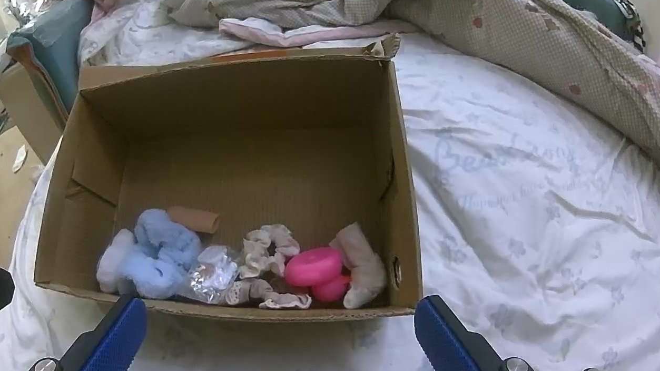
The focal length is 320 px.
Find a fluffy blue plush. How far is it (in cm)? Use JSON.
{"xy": [161, 259], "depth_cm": 26.6}
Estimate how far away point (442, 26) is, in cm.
55.2
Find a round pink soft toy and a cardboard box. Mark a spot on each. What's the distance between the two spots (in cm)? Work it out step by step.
Round pink soft toy: at (319, 265), depth ≈ 24.4 cm
Cardboard box: at (296, 139), depth ≈ 32.4 cm
Gap in the image plane ≈ 11.4 cm
Depth gap = 32.4 − 24.4 = 8.0 cm
Total distance = √(gap in the image plane² + depth gap²) = √(11.4² + 8.0²) = 13.9 cm
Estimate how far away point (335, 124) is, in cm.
31.4
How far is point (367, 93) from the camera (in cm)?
26.1
